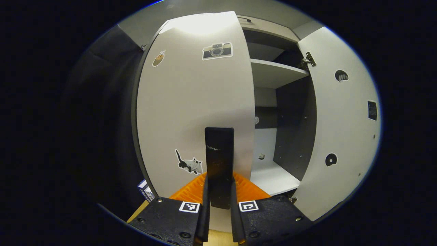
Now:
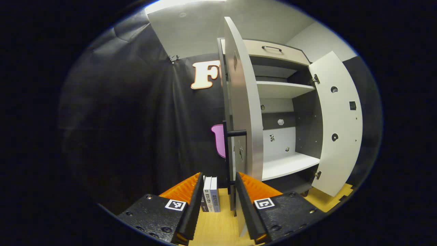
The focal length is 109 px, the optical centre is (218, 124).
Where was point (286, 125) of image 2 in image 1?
[264, 125]
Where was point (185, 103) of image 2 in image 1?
hidden
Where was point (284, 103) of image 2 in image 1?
[265, 94]
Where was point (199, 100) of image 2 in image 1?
hidden
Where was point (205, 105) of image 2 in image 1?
hidden
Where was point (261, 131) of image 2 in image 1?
moved
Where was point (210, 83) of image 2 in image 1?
hidden
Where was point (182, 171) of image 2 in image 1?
hidden
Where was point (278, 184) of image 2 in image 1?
hidden
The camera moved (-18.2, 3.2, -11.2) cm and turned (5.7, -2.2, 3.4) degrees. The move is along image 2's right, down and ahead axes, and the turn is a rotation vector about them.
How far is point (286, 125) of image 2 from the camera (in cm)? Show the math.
In image 1: (264, 125)
Lens distortion: too large to triangulate
Depth ≈ 57.2 cm
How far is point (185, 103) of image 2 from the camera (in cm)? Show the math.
In image 1: hidden, so can't triangulate
Depth ≈ 76.0 cm
